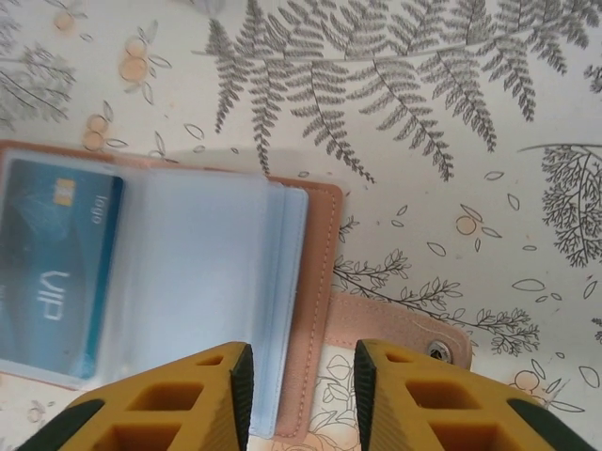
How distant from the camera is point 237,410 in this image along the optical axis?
77 millimetres

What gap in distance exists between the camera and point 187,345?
0.513 feet

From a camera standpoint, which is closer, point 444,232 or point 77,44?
point 444,232

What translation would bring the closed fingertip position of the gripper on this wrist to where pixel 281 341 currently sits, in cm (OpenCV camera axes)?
(-0.9, 1.4, 5.7)

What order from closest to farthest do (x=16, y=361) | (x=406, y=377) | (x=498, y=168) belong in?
1. (x=406, y=377)
2. (x=498, y=168)
3. (x=16, y=361)

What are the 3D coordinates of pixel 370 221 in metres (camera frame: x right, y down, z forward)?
(0.027, -0.001, 0.148)

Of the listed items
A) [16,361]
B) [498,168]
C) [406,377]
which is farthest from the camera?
[16,361]

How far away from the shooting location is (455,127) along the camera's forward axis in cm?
14.4

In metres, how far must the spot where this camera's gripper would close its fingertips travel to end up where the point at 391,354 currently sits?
0.02

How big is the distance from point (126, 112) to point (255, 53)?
0.207 ft

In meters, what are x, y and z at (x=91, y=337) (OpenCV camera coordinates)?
(-0.090, 0.049, 0.158)

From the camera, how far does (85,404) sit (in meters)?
0.06

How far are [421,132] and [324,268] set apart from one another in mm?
66

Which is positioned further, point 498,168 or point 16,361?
point 16,361

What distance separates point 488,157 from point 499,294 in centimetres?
5.3

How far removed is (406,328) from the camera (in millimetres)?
136

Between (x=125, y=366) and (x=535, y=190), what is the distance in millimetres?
183

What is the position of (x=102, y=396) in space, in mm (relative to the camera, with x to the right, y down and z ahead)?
(-35, 30, 65)

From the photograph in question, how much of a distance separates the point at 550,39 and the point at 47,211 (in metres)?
0.22

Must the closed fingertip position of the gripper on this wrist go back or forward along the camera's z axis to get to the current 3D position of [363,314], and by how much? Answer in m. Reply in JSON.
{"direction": "forward", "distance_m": 0.052}

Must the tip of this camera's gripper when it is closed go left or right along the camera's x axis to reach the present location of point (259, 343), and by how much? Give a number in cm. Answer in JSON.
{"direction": "left", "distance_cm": 1.8}

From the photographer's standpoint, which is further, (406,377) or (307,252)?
(307,252)

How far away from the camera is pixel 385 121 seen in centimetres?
14.8

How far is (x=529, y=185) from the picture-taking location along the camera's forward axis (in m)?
0.14

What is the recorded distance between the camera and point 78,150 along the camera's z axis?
6.58 inches

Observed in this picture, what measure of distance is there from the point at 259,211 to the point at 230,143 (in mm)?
32

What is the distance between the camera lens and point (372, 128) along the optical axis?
0.15 m
